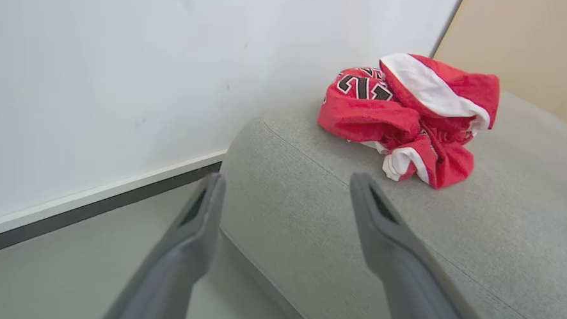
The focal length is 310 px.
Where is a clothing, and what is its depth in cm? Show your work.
Pixel: (411, 107)
Edges: (325, 96), (473, 135)
Size in the image = sqrt((473 - 325)^2 + (135 - 96)^2) = 153 px
Actual size ≈ 20.6 cm
Distance = focal length * actual size / size in the image = 310 * 20.6 / 153 = 41.7 cm
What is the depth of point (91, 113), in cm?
52.2
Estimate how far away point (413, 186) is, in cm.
40.2
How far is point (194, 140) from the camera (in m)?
0.735
